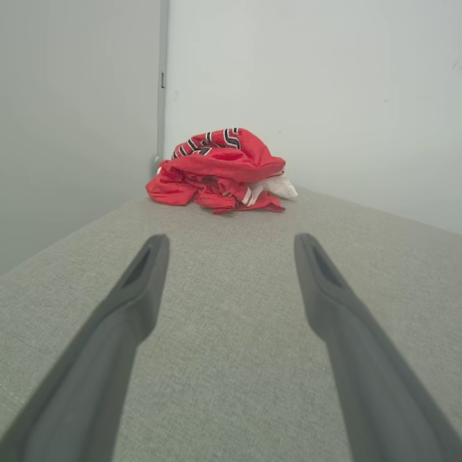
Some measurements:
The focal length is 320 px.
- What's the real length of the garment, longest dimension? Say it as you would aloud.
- Eighteen centimetres
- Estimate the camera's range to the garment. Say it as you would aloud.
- Forty centimetres
